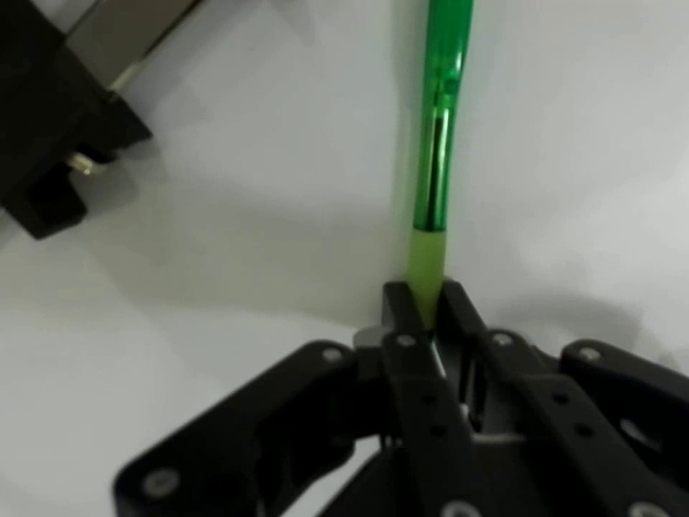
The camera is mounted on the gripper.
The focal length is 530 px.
The point at [535, 239] is how far from the camera? Report lengths in inches. Return JSON.
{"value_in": 6.2}
Now find how far the point at [206, 94] is from the pen @ [436, 165]. Report lengths in inches. Return JSON.
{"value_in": 2.6}
Less than 3 in from the camera: is that where the pen @ [436, 165] is? Return JSON.
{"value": false}
Given 13 in, is the point at [293, 309] nearer the camera than that? Return JSON.
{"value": true}
I'd like the distance from the camera to the point at [206, 94]. Report lengths in inches. Return JSON.
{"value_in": 5.7}
The point at [59, 70]: less than 10 in from camera? Return JSON.
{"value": true}
Quick one: depth of the point at [592, 299]? Report lengths in inches. Return JSON.
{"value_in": 6.5}
What's the depth to the point at [329, 141]? Report lengths in inches. Return JSON.
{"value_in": 5.9}
